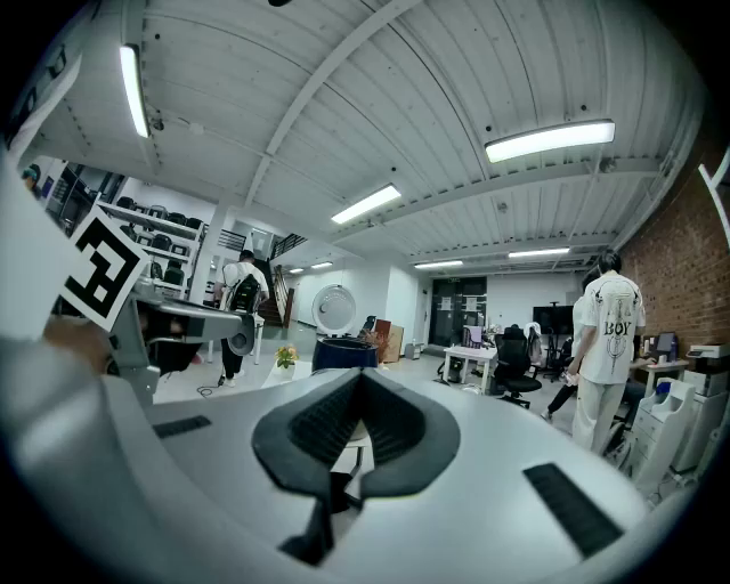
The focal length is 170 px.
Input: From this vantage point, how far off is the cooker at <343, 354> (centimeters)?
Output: roughly 61.1 centimeters
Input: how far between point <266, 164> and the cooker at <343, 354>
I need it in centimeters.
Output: roughly 242.2 centimeters
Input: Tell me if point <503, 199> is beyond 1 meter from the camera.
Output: yes
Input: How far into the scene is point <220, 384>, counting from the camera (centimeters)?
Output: roughly 147.4 centimeters
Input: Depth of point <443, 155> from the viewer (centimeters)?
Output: roughly 155.9 centimeters
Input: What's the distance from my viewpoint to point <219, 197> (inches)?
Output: roughly 93.7 inches
